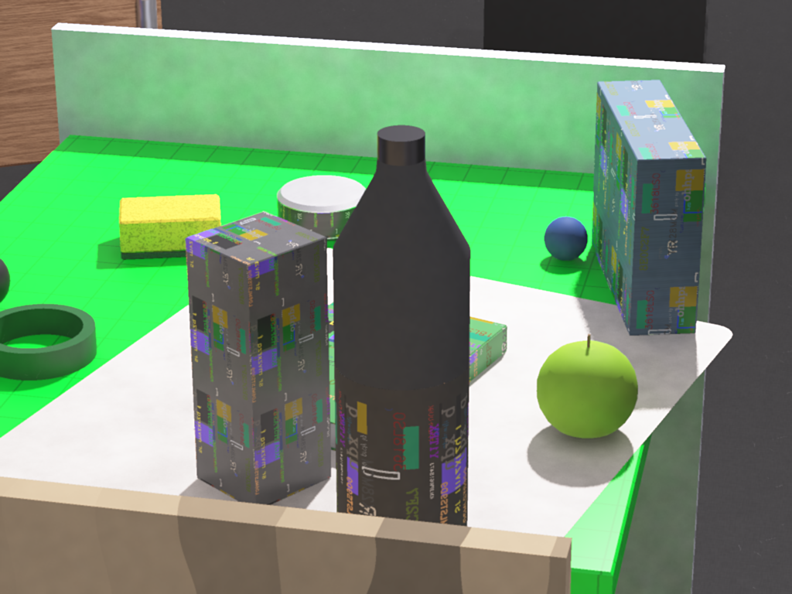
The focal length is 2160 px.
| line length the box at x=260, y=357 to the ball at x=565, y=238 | 0.5 m. |
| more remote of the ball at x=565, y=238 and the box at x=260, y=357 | The ball. |
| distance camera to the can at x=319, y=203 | 2.0 m. |
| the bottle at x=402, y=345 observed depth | 1.3 m. |
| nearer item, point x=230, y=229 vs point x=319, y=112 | Point x=230, y=229. |
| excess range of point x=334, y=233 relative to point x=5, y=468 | 0.4 m. |
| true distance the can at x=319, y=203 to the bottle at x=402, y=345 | 0.6 m. |
